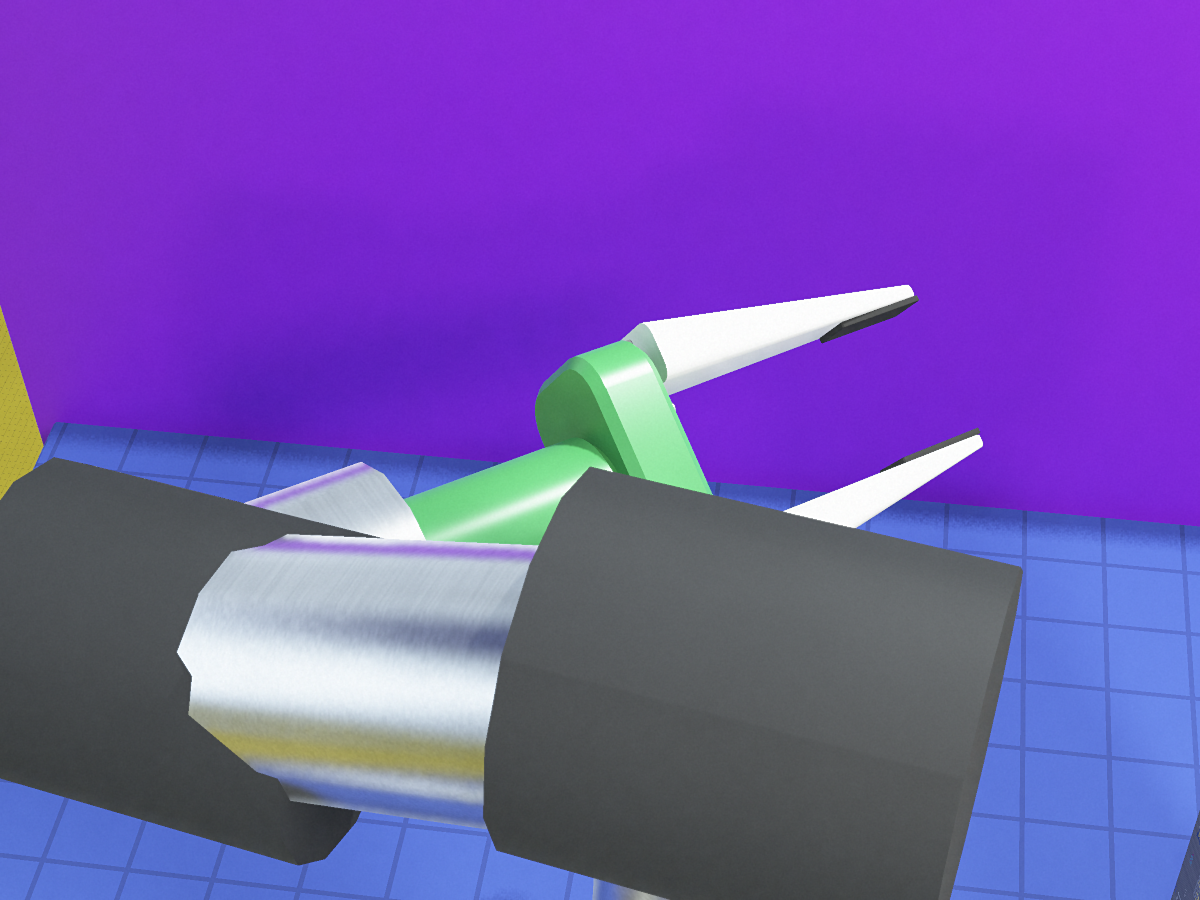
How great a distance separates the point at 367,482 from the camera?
630mm

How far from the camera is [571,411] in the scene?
2.244 feet

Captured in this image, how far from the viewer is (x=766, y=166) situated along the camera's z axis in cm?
95.4

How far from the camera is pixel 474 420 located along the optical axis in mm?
1104

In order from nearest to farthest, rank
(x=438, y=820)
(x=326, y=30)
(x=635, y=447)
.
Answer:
(x=438, y=820) < (x=635, y=447) < (x=326, y=30)

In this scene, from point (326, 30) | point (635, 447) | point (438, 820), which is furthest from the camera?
point (326, 30)

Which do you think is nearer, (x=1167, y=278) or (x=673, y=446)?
(x=673, y=446)

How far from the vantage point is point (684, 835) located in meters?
0.47

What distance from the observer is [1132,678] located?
101.4 cm

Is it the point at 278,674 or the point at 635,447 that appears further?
the point at 635,447

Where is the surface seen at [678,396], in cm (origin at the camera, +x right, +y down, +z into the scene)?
(4.0, -2.7, 106.8)

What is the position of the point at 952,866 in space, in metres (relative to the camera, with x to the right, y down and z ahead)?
(0.083, 0.098, 0.492)

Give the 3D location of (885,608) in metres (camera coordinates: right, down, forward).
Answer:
(0.064, 0.036, 0.467)

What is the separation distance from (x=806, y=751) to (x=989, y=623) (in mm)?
50

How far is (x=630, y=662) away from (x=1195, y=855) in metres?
0.43

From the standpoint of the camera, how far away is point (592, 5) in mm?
905

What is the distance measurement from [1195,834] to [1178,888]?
0.126 ft

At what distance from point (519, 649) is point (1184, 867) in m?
0.46

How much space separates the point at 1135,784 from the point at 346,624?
0.54 metres

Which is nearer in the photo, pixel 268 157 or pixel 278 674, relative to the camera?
pixel 278 674

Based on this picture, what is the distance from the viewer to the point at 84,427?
3.773ft

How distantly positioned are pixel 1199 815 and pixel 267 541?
0.41m

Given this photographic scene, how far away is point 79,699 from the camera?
0.58 m
